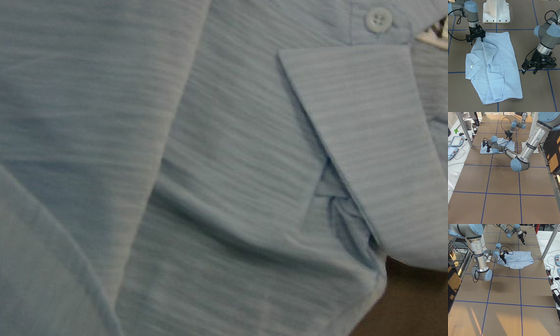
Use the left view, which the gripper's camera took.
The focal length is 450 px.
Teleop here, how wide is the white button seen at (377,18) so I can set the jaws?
0.5 inches
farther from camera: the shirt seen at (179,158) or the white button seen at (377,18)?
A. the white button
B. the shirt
A
